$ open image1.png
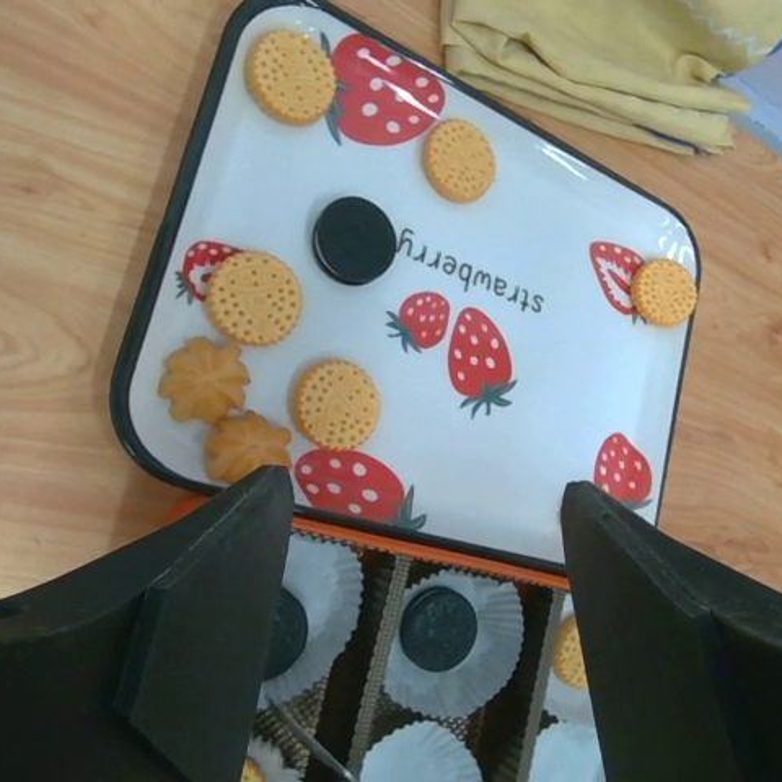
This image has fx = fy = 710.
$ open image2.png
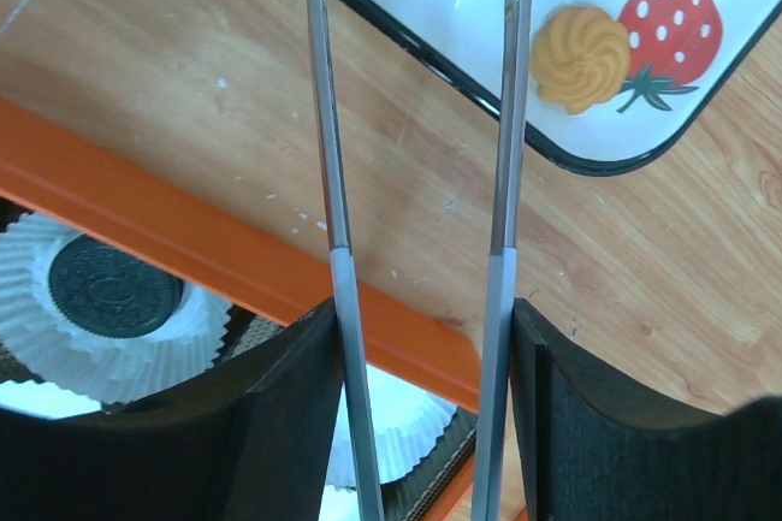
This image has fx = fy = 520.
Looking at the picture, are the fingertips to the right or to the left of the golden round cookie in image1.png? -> Right.
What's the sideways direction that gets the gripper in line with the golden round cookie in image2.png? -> Right.
